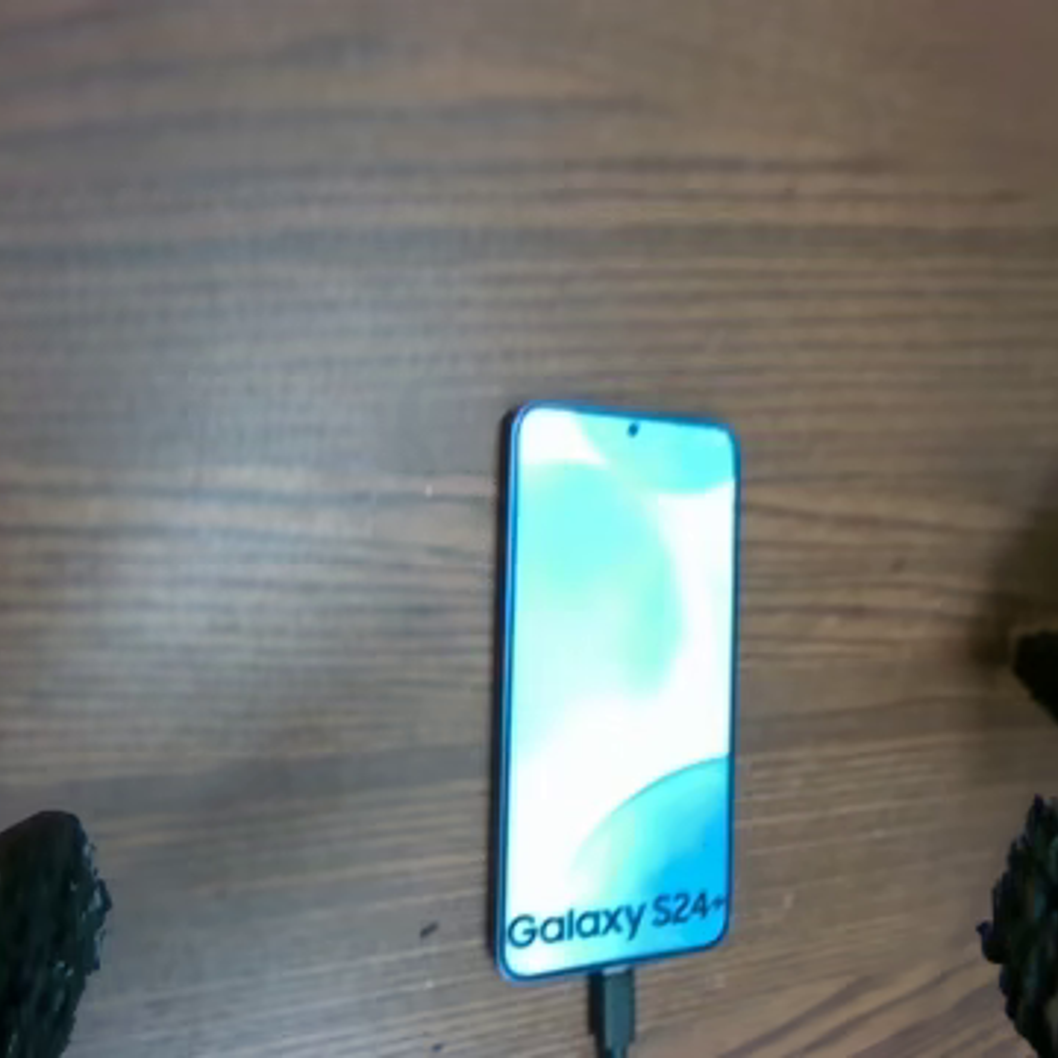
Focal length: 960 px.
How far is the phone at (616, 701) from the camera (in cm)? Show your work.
Physical size: about 15.7 cm
Edges: (612, 964), (622, 411)
Size in the image = sqrt((622 - 612)^2 + (964 - 411)^2) = 553 px
Depth = focal length * physical size / size in the image = 960 * 15.7 / 553 = 27.3 cm
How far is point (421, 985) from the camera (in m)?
0.254
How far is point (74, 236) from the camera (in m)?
0.222
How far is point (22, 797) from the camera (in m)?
0.213
